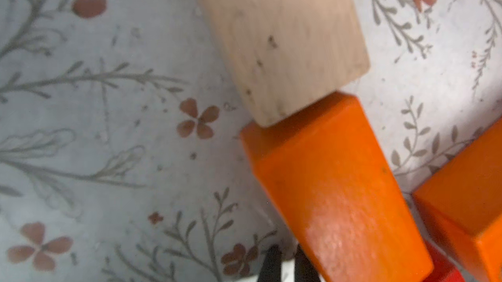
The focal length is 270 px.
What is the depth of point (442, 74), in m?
0.10
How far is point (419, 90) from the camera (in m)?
0.10
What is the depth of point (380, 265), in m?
0.07
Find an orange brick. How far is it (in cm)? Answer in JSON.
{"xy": [321, 170], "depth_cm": 6.2}
